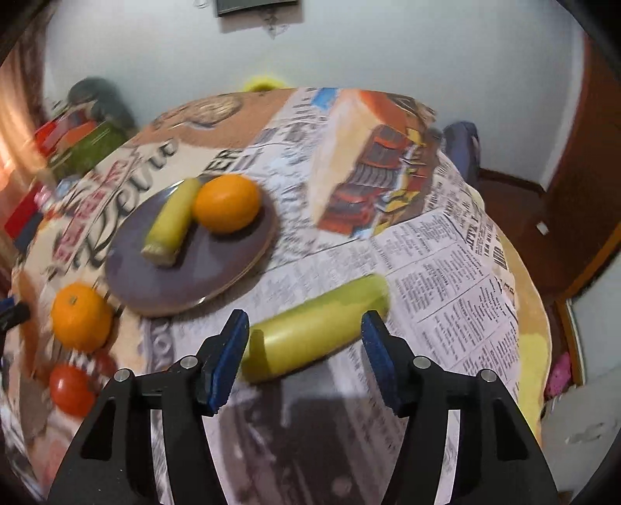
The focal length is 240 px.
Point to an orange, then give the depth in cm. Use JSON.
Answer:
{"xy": [227, 204], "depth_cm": 19.7}

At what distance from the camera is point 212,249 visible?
8.43 inches

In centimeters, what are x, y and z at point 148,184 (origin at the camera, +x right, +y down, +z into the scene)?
(-23.6, -11.2, 30.1)

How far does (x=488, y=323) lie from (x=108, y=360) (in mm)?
317

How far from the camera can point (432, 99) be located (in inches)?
37.09

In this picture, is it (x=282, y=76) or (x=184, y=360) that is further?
(x=282, y=76)

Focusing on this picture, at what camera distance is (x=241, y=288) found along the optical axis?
0.623 feet

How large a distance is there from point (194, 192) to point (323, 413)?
239 mm

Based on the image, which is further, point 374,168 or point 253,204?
point 374,168

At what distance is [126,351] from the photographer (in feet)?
0.499

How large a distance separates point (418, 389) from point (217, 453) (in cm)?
13.2

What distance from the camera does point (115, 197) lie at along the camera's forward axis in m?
0.274

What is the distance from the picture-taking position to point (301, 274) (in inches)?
7.68

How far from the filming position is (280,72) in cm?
93.3

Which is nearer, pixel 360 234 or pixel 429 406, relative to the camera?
pixel 429 406

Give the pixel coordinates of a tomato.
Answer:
(72, 390)

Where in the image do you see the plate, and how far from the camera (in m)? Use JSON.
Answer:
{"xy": [163, 280], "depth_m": 0.194}

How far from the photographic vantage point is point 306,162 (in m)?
0.292

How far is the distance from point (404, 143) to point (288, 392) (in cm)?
36.2

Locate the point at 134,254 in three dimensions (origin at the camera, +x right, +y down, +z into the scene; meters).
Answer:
(-0.178, -0.003, 0.210)
